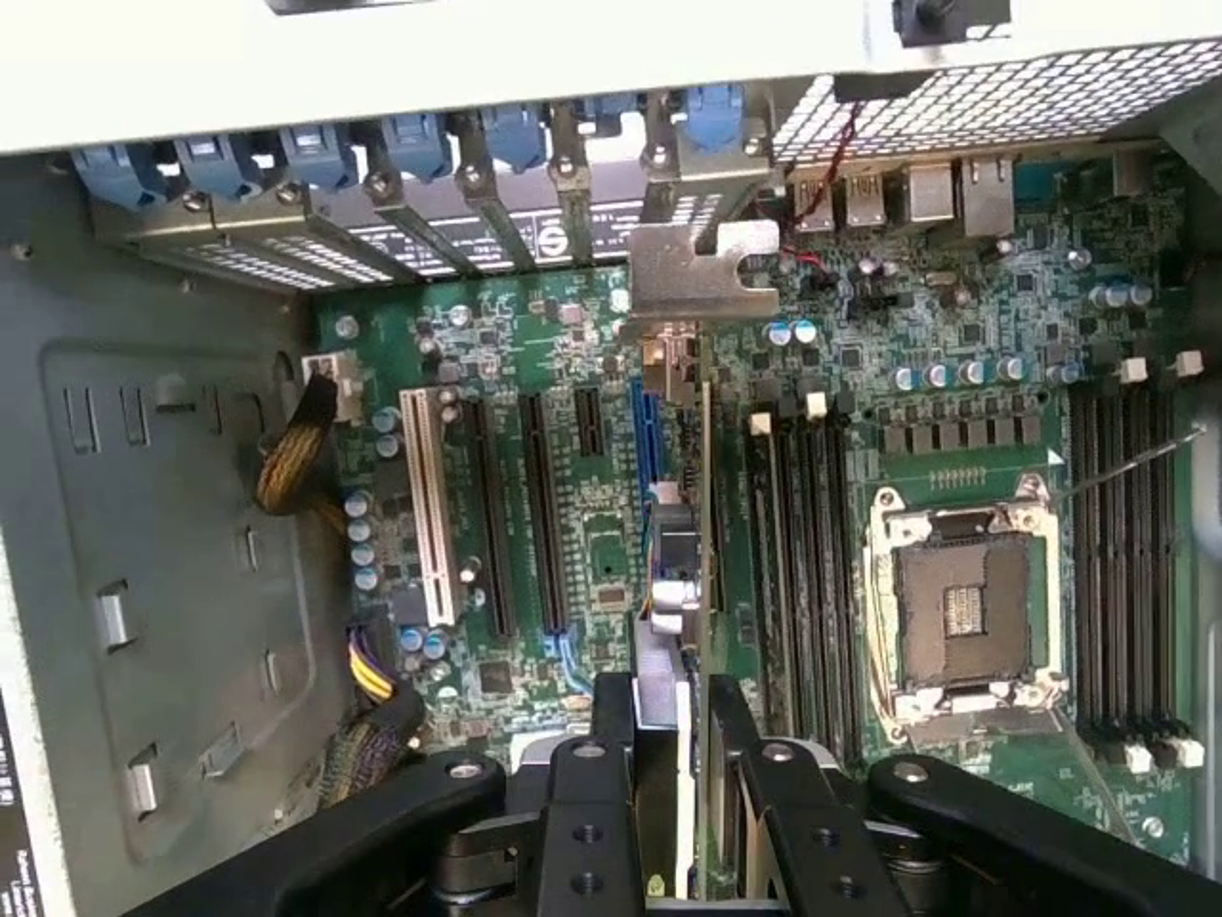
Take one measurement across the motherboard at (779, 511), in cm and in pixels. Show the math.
Real size ~ 31.7 cm
Edges: (346, 511), (1186, 511)
Apparent size = 1186 - 346 = 840 px
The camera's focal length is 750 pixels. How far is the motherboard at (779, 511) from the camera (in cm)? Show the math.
Distance = focal length * real size / apparent size = 750 * 31.7 / 840 = 28.3 cm
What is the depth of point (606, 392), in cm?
27.7
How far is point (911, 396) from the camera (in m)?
0.279
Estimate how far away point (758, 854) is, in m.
0.090
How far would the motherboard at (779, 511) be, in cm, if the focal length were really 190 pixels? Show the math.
Distance = focal length * real size / apparent size = 190 * 31.7 / 840 = 7.2 cm
